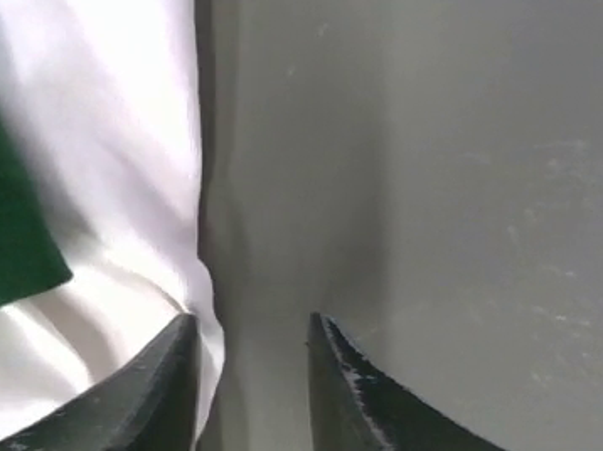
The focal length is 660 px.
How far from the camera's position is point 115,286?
5.60 inches

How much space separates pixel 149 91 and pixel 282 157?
3.3 centimetres

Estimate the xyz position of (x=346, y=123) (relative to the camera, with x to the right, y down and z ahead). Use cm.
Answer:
(0.9, -2.2, 14.3)

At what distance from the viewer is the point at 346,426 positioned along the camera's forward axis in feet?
0.30

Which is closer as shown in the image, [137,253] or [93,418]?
[93,418]

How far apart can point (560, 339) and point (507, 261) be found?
0.069 feet

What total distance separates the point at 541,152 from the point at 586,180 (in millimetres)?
11

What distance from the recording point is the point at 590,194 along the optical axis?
14.0 centimetres

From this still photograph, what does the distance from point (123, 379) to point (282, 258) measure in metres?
0.06

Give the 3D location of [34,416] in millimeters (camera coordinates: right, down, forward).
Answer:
(-61, 44, 147)

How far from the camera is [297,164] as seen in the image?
0.15 m

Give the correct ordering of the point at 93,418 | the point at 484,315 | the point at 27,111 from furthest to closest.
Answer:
the point at 484,315 > the point at 27,111 > the point at 93,418

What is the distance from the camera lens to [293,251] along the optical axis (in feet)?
0.49

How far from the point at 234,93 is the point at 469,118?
1.97 inches

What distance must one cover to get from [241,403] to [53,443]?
0.291 ft

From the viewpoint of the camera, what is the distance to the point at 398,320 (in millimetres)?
151

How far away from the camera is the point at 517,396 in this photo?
151 mm

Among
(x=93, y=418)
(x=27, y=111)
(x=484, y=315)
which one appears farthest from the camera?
(x=484, y=315)

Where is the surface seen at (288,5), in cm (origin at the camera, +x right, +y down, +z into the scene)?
(-0.3, -4.6, 13.9)

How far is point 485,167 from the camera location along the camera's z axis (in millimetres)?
141

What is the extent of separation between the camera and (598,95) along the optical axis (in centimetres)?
13.5

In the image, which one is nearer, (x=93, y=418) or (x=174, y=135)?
(x=93, y=418)

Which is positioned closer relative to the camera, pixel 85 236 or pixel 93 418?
pixel 93 418
